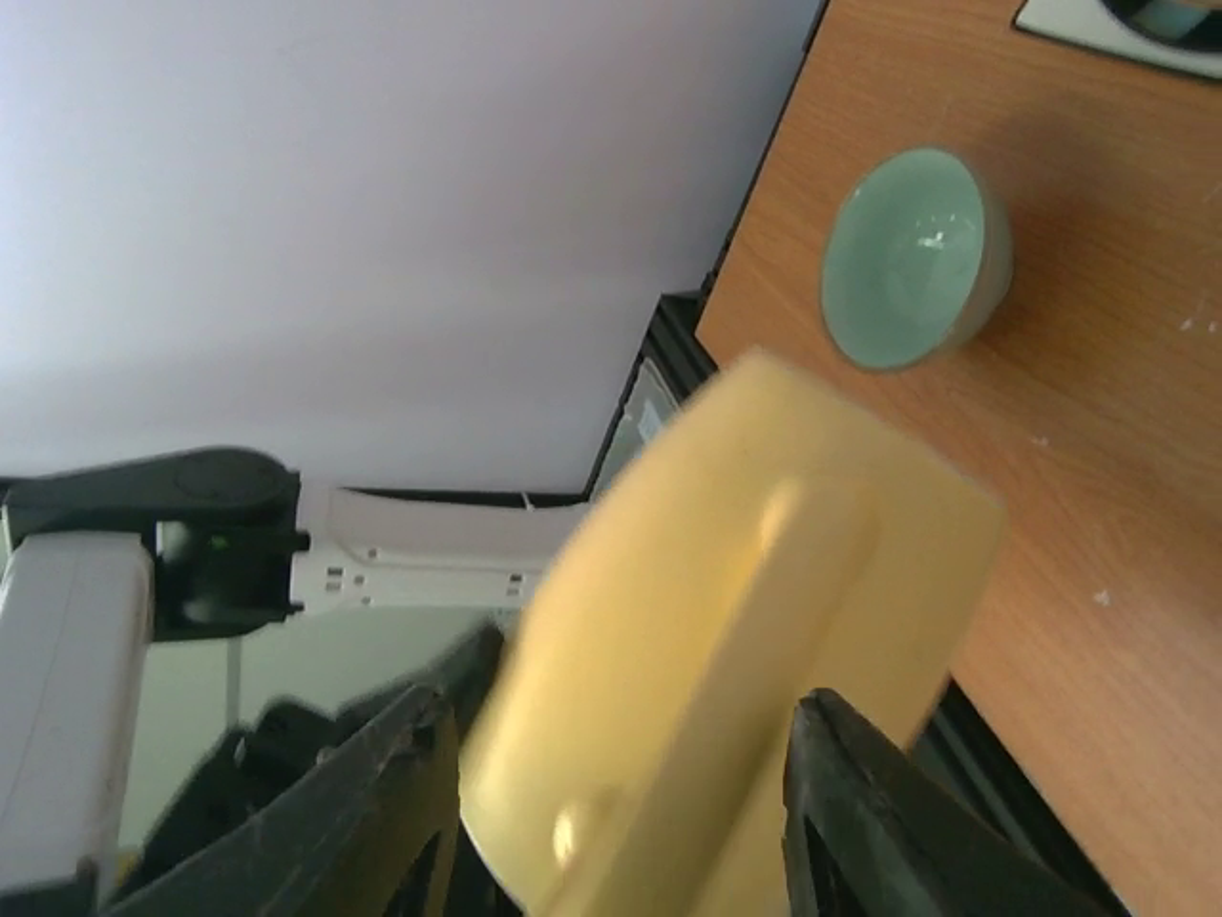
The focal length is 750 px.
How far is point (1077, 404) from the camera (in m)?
0.364
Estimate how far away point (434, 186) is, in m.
0.626
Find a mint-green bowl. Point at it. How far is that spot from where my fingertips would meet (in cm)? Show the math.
Where the fingertips would meet: at (621, 709), depth ≈ 9.6 cm
Mint-green bowl: at (919, 258), depth ≈ 41.9 cm
Forward = object depth - fingertip depth = 41.9 - 9.6 = 32.3 cm
Right of the fingertips ≈ 17.3 cm
Down from the fingertips ≈ -14.3 cm
Distance = √(forward² + right² + down²) = √(32.3² + 17.3² + (-14.3)²) = 39.3 cm
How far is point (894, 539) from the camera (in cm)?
11.9
